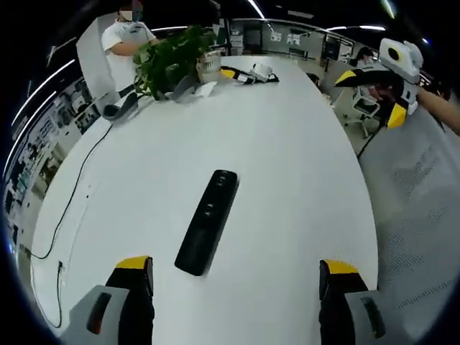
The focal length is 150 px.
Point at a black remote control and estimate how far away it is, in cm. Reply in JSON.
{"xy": [205, 229], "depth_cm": 17.5}
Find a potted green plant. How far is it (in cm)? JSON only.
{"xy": [159, 75], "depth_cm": 37.5}
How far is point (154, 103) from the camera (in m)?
0.455
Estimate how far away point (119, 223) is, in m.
0.193
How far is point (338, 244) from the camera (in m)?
0.163
